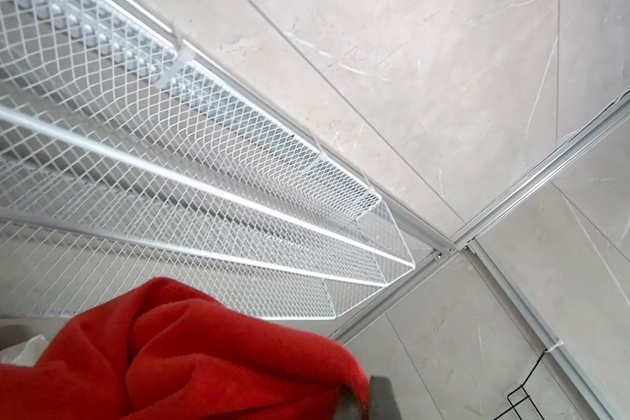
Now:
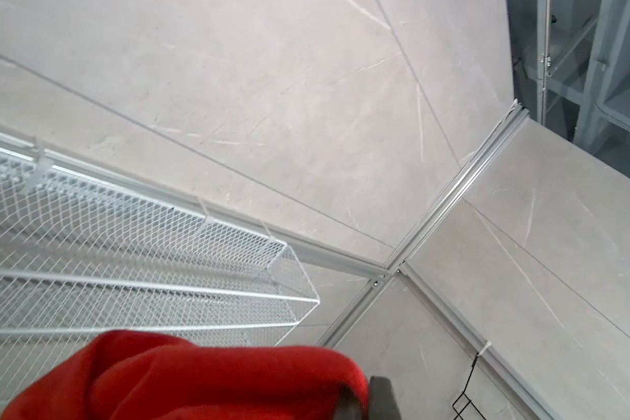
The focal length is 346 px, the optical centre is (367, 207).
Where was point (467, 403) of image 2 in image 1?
[524, 398]
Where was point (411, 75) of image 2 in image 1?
[555, 25]
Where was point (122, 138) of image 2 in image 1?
[255, 42]
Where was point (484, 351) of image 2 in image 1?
[553, 348]
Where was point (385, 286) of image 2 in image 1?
[448, 261]
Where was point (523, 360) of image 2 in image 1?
[597, 367]
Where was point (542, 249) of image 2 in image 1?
out of view
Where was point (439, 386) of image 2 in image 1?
[495, 373]
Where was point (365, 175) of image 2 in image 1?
[469, 136]
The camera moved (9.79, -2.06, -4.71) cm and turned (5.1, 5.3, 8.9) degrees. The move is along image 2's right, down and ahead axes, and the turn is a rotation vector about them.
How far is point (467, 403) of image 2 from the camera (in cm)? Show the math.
In image 1: (524, 398)
Lens distortion: small, but non-square pixels can throw off triangulation
Depth by eye ≈ 75.8 cm
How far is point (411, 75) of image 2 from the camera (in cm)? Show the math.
In image 1: (555, 25)
Lens distortion: small, but non-square pixels can throw off triangulation
Depth by eye ≈ 52.6 cm
